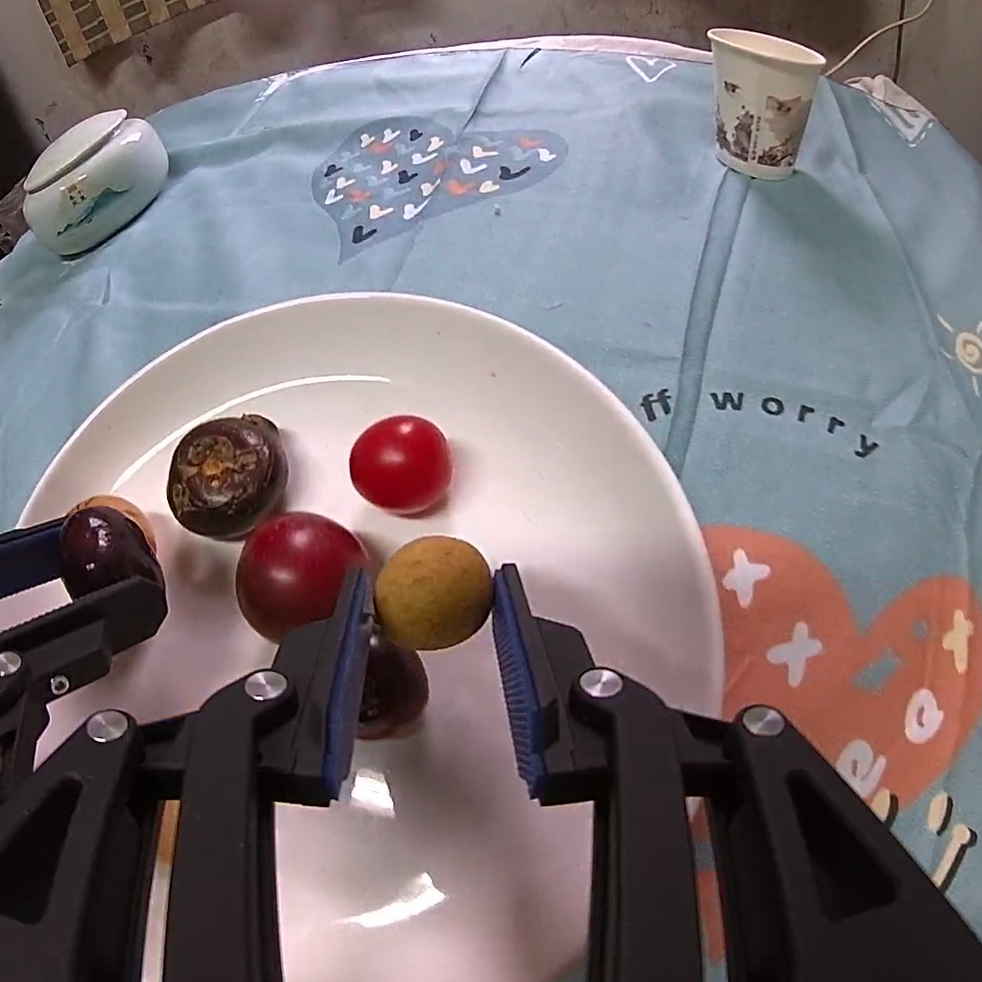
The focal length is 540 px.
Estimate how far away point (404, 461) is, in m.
0.161
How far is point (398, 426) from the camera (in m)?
0.165
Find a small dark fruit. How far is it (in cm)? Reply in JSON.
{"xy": [228, 471], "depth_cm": 17.3}
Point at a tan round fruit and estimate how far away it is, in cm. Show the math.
Pixel: (434, 587)
Opposite edges: (376, 593), (491, 593)
Size in the image = 491 - 376 = 115 px
True size ≈ 2.5 cm
Distance from the camera = focal length * true size / size in the image = 540 * 2.5 / 115 = 11.7 cm
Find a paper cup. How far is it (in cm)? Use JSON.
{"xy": [768, 76], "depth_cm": 19.7}
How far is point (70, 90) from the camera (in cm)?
91.9
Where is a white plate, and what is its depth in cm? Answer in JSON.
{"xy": [434, 894], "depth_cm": 11.4}
